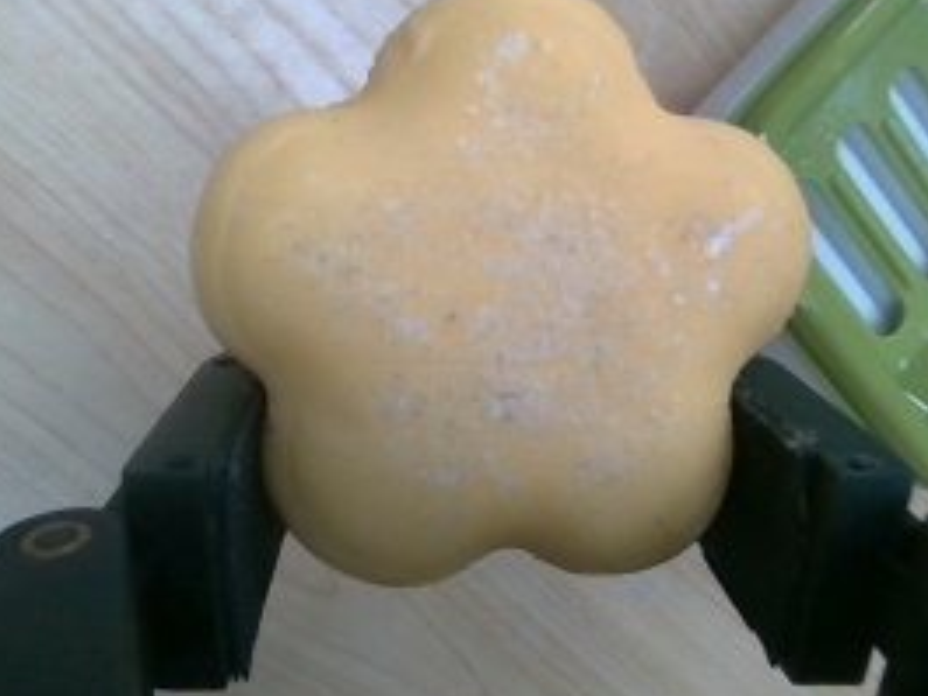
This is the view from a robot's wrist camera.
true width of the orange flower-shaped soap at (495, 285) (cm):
6.3
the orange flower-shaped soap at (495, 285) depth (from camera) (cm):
7.4
